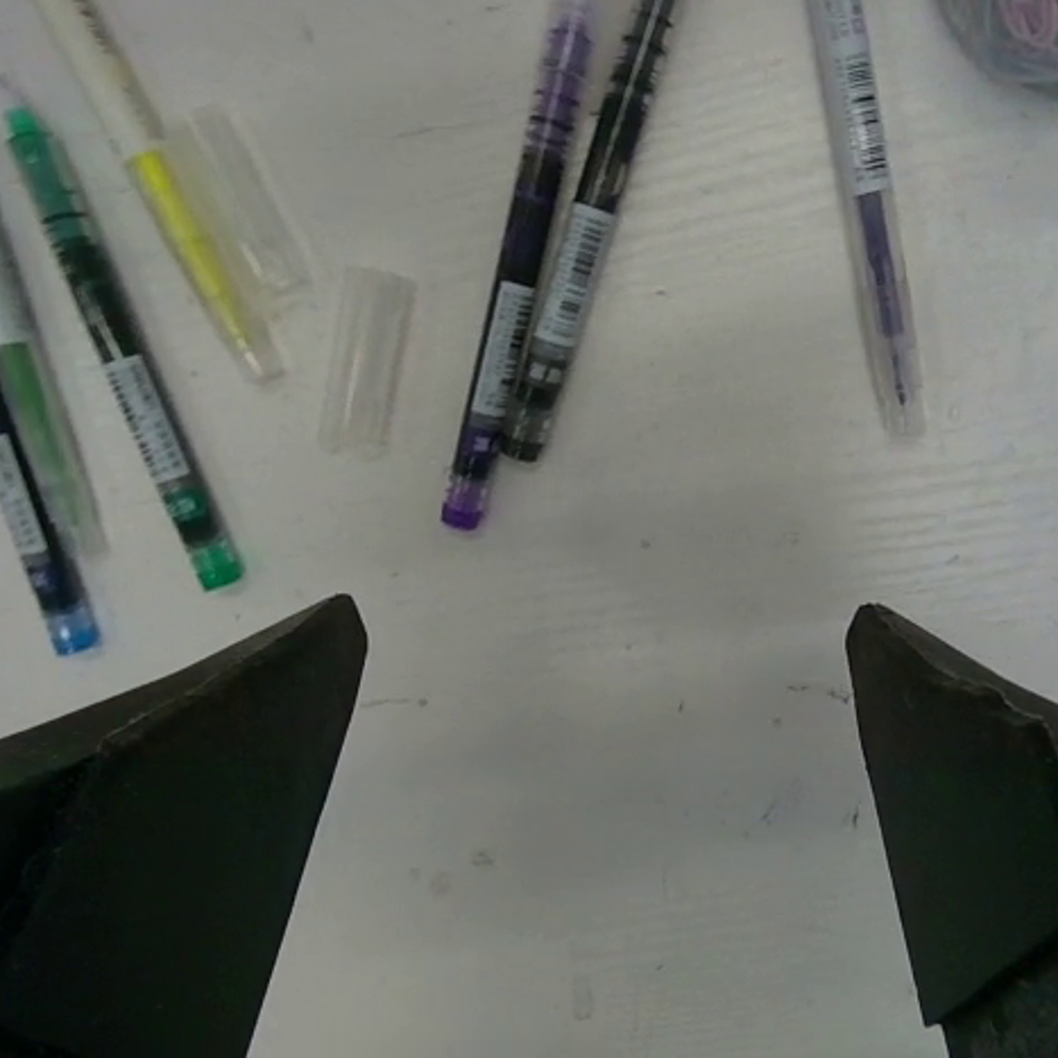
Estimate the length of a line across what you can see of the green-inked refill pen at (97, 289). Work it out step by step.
Actual span ~ 12.4 cm
Opposite edges: (8, 83), (225, 586)
Span in the image = sqrt((225 - 8)**2 + (586 - 83)**2) = 548 px
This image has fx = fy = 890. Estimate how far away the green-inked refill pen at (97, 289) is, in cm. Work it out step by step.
Distance from the camera = focal length * actual span / span in the image = 890 * 12.4 / 548 = 20.1 cm
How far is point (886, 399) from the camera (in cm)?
19.9
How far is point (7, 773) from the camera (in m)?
0.08
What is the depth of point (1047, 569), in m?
0.21
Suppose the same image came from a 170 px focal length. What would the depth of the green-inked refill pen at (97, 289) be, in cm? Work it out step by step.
Distance from the camera = focal length * actual span / span in the image = 170 * 12.4 / 548 = 3.8 cm
